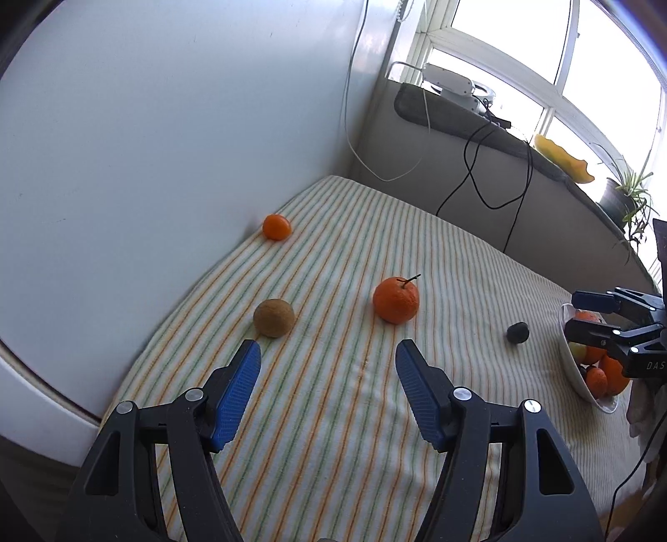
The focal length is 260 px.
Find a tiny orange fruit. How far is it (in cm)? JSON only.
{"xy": [276, 226], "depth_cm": 23.4}
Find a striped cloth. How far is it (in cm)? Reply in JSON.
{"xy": [327, 454], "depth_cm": 11.6}
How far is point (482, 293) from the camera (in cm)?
26.1
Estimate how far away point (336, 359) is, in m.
0.166
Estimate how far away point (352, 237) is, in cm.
27.4
